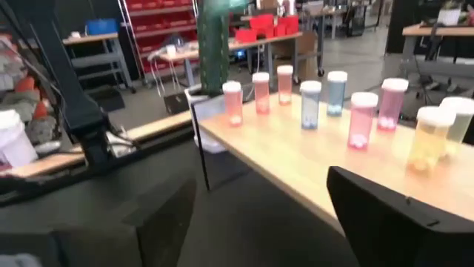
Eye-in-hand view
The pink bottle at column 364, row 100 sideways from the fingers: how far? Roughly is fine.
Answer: right by 127 mm
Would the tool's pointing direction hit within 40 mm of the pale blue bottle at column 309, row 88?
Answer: no
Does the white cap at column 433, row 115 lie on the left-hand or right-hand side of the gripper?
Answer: right
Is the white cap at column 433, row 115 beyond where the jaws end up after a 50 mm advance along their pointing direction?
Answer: yes
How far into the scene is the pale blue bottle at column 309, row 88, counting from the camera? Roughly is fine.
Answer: around 312 mm
